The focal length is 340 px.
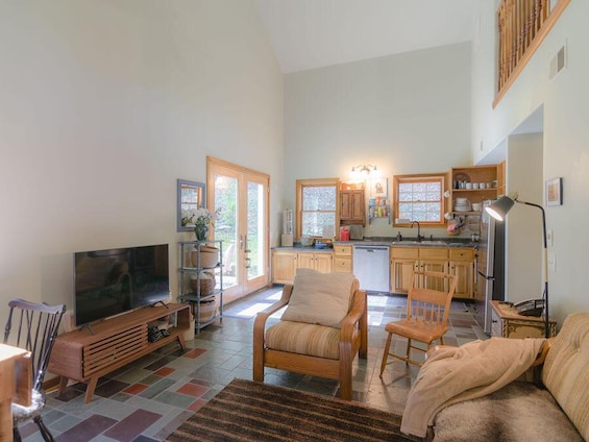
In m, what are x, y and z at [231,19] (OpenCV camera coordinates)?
(-1.00, -3.20, 5.35)

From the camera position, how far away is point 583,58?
2092 millimetres

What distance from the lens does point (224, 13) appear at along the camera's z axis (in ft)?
16.9

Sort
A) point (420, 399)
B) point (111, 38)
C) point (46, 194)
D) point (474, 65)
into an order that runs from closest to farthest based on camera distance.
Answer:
point (420, 399) < point (46, 194) < point (111, 38) < point (474, 65)

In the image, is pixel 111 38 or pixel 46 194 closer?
pixel 46 194

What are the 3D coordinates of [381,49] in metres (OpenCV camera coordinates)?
(1.67, -3.33, 6.61)

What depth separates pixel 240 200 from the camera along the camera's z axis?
5.61 metres

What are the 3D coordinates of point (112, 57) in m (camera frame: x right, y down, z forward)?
(-1.79, -1.60, 3.29)

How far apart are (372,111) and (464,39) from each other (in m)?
1.97

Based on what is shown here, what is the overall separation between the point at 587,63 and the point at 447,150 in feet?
14.7

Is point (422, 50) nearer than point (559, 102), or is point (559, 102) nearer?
point (559, 102)

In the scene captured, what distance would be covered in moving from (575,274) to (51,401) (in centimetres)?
385

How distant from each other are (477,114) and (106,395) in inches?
245

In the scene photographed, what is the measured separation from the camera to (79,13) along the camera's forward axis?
9.69ft

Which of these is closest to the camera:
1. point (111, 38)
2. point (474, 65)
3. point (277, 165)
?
point (111, 38)

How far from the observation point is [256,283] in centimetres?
622

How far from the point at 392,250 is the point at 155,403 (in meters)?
4.55

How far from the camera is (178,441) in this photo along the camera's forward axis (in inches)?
82.5

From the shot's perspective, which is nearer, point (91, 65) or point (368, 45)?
point (91, 65)

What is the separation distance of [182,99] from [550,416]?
14.7ft

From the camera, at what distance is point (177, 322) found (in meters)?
3.79

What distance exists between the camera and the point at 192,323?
385 cm

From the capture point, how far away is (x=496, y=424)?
5.20 feet
